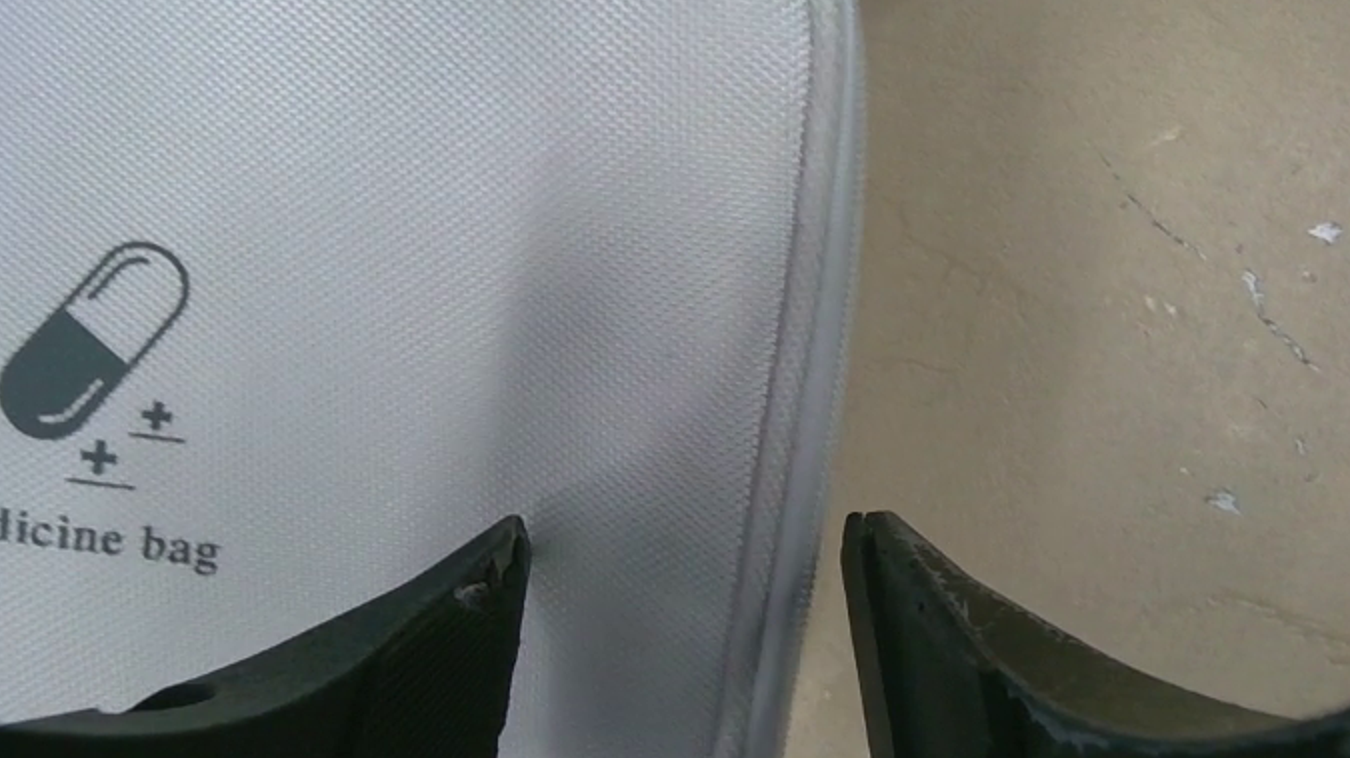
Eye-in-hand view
Question: Depth of the pill logo located at (103,329) from the viewer?
Answer: about 0.160m

Question: how wide would u say the pill logo located at (103,329) is
Answer: about 0.018m

